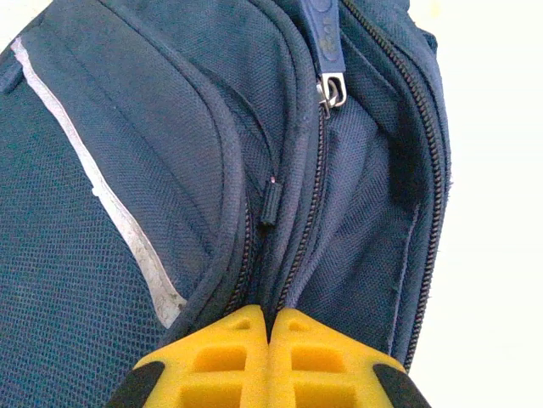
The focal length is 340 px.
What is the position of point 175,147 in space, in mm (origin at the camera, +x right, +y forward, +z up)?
(-32, 117, 21)

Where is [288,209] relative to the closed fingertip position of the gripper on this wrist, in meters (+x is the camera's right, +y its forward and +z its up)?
(0.006, 0.001, 0.033)

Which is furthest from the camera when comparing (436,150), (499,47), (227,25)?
(499,47)

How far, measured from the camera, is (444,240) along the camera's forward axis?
0.14 m

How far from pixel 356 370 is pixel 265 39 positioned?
0.10 m

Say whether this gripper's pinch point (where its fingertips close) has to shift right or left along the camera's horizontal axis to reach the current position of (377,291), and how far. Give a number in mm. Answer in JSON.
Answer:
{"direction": "right", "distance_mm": 35}

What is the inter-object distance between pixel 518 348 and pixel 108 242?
158mm

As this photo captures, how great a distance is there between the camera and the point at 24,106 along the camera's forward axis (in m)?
0.17

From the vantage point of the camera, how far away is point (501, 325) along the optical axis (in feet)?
0.42

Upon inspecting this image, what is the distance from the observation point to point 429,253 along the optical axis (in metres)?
0.10

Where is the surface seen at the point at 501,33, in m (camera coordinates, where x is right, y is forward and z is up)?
(0.109, 0.153, 0.080)

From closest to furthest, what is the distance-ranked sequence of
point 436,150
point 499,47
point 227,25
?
point 436,150 < point 227,25 < point 499,47

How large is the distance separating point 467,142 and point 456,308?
7.3cm

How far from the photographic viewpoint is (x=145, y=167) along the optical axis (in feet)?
0.40

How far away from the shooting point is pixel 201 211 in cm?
10.9

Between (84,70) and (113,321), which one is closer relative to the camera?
(113,321)

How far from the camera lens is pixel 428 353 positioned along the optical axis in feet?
0.45

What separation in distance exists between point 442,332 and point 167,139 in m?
0.13

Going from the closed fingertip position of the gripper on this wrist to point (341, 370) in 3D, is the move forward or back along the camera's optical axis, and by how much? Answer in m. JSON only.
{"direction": "back", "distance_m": 0.027}

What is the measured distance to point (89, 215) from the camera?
12.8 cm

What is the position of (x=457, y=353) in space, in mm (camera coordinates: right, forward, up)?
(77, 133, -59)

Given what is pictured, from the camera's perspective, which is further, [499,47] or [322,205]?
[499,47]

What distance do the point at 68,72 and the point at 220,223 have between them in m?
0.12

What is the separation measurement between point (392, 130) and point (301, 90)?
0.108ft

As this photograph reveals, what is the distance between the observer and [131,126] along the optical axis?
131mm

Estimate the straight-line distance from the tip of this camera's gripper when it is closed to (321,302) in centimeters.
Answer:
2.3
